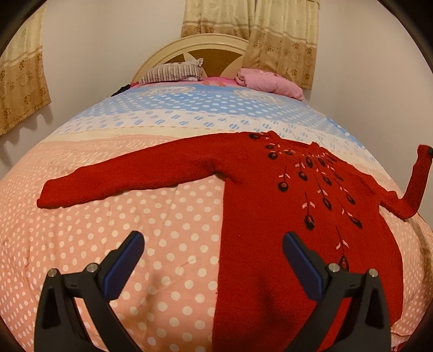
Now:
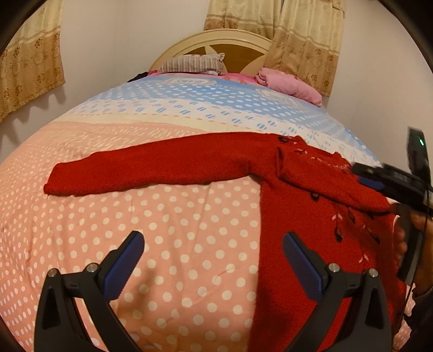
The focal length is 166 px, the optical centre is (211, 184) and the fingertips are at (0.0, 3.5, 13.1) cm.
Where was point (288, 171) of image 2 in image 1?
[255, 166]
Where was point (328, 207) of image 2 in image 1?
[298, 196]
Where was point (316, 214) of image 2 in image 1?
[284, 204]
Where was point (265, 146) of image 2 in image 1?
[233, 145]
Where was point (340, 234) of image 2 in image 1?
[311, 221]
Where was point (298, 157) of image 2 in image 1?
[268, 151]
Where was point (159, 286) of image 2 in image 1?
[130, 277]
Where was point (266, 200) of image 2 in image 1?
[229, 195]
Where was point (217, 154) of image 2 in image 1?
[186, 158]
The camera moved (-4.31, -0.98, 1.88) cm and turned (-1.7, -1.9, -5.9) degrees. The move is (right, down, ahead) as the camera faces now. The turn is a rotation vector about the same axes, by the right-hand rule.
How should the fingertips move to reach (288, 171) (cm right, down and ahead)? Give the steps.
Same point in image 1: (255, 166)
Lens distortion: too large to triangulate
Depth by eye ≈ 25.1 cm
Right of the camera ≈ 12.7 cm
Down from the camera ≈ -2.2 cm
From the fingertips = (right, down, depth) − fingertips = (12.7, -2.2, 25.1) − (0.0, 3.5, 13.1) = (12.7, -5.7, 12.0) cm
If I closed now, would that point be between the fingertips? no
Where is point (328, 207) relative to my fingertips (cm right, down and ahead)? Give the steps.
Same point in image 1: (298, 196)
Lens distortion: too large to triangulate
Depth by eye ≈ 21.7 cm
Right of the camera ≈ 18.8 cm
Down from the camera ≈ 3.7 cm
From the fingertips = (right, down, depth) − fingertips = (18.8, 3.7, 21.7) − (0.0, 3.5, 13.1) = (18.8, 0.2, 8.6) cm
If I closed now, would that point be between the fingertips? no
